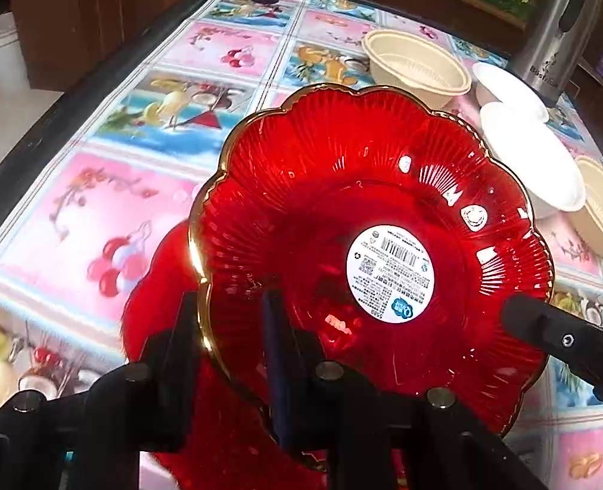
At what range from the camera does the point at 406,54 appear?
1.470 ft

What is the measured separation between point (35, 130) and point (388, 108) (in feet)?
1.02

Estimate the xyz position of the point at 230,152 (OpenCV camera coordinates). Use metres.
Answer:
(-0.025, -0.033, 0.127)

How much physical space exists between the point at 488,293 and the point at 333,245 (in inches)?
3.25

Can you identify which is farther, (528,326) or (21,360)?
(21,360)

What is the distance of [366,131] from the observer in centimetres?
16.5

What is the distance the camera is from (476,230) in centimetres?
17.2

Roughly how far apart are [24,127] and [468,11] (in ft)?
6.27

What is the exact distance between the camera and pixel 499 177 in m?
0.17

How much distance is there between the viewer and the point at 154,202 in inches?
10.04

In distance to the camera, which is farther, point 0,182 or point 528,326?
point 0,182

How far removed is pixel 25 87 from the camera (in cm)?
133.8

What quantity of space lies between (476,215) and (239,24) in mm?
448

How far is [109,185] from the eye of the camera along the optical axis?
0.25 m

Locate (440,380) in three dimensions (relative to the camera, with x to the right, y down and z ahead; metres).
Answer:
(0.062, 0.059, 0.146)

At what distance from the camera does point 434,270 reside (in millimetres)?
162

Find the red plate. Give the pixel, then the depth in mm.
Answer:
(369,244), 158 mm

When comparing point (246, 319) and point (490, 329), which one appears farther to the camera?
point (490, 329)
